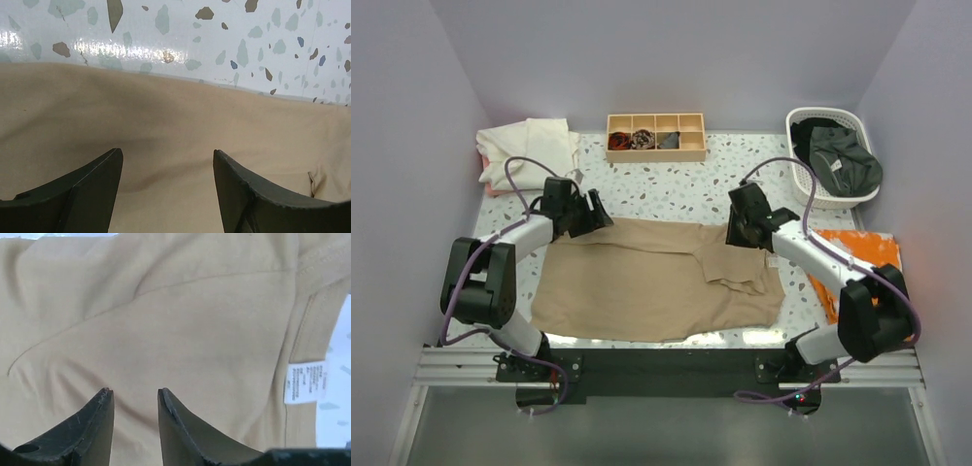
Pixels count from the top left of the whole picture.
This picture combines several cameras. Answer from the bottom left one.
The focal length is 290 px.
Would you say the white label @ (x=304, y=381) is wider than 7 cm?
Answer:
No
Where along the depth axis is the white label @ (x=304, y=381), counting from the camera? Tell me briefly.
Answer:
The distance from the camera to the white label @ (x=304, y=381) is 215 mm.
